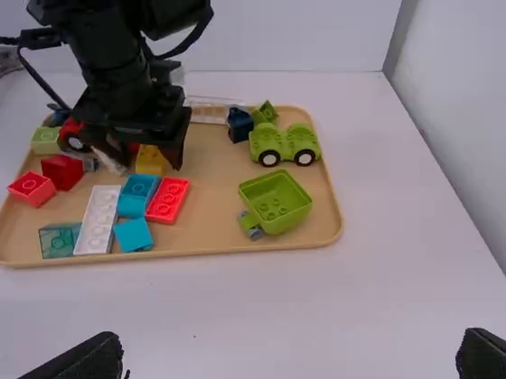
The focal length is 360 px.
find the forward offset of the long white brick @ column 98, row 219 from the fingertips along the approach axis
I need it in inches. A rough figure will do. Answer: 11 inches
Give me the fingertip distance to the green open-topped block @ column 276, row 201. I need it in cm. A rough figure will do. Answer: 32 centimeters
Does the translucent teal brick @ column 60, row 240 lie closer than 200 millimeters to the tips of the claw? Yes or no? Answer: No
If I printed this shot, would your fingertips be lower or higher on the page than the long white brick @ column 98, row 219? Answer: Lower
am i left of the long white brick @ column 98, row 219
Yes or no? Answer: No
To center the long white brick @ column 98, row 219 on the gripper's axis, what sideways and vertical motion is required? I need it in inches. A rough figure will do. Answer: 8 inches to the left, 4 inches down
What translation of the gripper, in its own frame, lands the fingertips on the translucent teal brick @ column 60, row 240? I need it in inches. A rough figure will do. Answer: 10 inches to the left, 4 inches down, 10 inches forward
